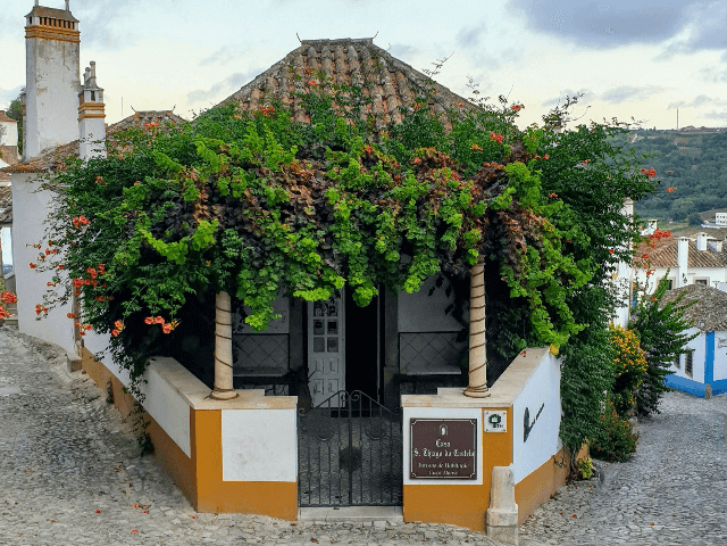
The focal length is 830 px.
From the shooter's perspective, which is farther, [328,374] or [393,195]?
[328,374]

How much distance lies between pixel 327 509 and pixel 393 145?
4029 millimetres

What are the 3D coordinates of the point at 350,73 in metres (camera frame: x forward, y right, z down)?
(13.37, -0.21, -3.21)

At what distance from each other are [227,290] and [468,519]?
3291mm

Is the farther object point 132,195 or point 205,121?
point 205,121

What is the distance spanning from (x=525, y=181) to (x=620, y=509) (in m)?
4.85

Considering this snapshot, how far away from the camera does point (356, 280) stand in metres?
7.90

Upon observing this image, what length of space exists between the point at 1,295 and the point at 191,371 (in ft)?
10.1

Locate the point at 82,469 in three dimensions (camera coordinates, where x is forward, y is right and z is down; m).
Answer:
(9.84, -3.34, 2.33)

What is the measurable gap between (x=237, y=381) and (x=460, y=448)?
4.11 meters

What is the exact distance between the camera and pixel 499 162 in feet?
30.1

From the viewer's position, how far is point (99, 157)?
988 cm

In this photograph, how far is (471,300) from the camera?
334 inches

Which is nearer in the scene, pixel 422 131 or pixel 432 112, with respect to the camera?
pixel 422 131

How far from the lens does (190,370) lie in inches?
415

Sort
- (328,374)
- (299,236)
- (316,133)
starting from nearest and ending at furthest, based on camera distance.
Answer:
1. (299,236)
2. (316,133)
3. (328,374)

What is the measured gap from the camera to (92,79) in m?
16.1

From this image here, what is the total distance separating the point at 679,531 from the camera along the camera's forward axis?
960cm

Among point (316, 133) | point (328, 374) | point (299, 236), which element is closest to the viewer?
point (299, 236)

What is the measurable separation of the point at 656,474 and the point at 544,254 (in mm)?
7508

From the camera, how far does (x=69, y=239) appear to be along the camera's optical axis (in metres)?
9.66

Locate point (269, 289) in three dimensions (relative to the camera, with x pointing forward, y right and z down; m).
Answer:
(7.68, -0.87, 0.15)

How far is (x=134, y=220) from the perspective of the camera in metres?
7.94
